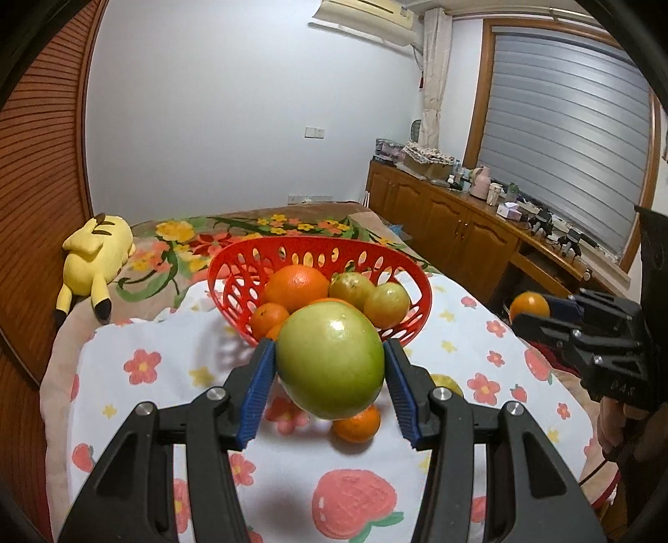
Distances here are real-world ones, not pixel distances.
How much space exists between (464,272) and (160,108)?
237.9 cm

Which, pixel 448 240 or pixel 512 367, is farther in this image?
pixel 448 240

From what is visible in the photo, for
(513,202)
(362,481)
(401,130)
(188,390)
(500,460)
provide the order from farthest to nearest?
(401,130)
(513,202)
(188,390)
(362,481)
(500,460)

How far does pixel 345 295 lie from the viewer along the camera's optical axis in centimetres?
30.1

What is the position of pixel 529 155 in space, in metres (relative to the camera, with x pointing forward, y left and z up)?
(1.245, -1.380, 0.854)

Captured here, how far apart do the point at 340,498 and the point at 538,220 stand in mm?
1555

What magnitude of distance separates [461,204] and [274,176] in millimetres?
1432

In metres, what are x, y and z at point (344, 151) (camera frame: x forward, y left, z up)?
(2.052, -0.103, 1.096)

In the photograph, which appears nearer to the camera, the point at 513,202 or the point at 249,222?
the point at 249,222

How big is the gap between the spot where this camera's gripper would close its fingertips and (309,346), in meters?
0.034

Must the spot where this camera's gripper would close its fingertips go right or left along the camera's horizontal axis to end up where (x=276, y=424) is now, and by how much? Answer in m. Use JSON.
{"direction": "left", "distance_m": 0.056}

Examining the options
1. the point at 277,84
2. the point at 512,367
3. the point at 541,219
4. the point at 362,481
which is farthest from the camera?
the point at 277,84

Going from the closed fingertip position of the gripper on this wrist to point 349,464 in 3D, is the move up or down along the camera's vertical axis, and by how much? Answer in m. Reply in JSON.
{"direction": "down", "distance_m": 0.141}

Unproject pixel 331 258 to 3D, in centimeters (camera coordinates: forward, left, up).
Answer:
(38.5, 0.1, 2.8)

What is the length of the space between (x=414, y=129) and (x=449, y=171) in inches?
28.61

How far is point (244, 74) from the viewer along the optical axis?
1.341 meters

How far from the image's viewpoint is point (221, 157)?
1659 millimetres

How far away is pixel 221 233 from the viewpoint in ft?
3.628

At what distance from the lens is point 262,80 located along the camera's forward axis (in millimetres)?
1428

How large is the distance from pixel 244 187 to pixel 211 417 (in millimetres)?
2087

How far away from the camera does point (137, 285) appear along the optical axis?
2.240 feet

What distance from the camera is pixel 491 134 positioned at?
1476mm

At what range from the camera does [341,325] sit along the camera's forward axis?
0.343 ft

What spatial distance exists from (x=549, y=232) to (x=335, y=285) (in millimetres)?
1513

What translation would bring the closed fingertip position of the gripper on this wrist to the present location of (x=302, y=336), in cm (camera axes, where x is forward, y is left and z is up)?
(-2.8, 1.2, 1.1)

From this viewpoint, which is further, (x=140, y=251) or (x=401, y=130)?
(x=401, y=130)

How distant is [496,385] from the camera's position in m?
0.285
